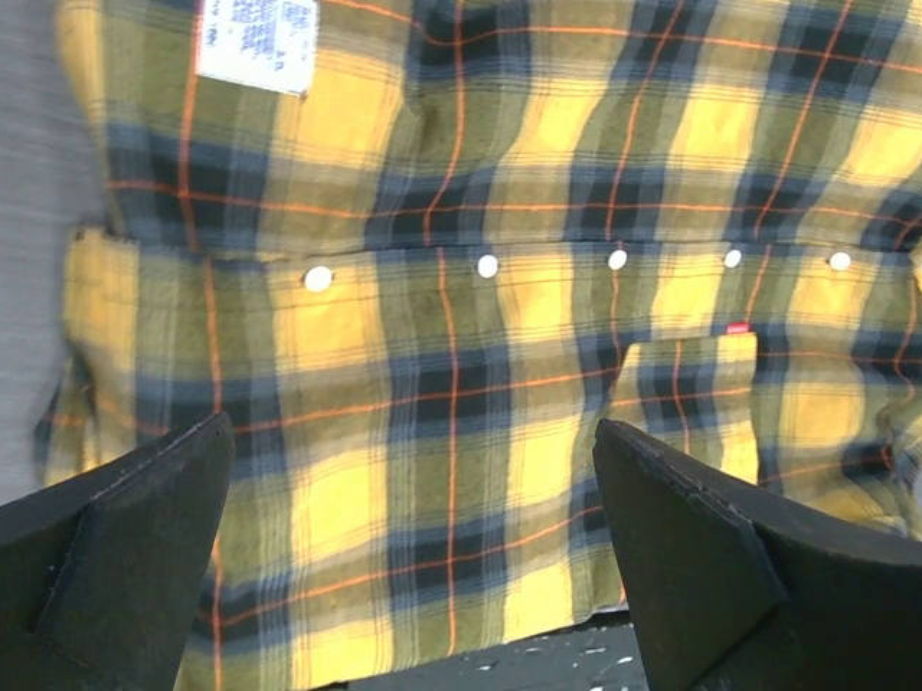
**Question:** How far in front of the end effector tip, along its axis, is the white shirt button at (317, 279)?
**Answer:** approximately 15.5 centimeters

**Question:** The fabric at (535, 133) closer than 46 centimeters to the fingertips?
**Answer:** yes

**Question:** Must the jaws be moved left so they line up with the white shirt button at (317, 279)?
**Answer:** yes

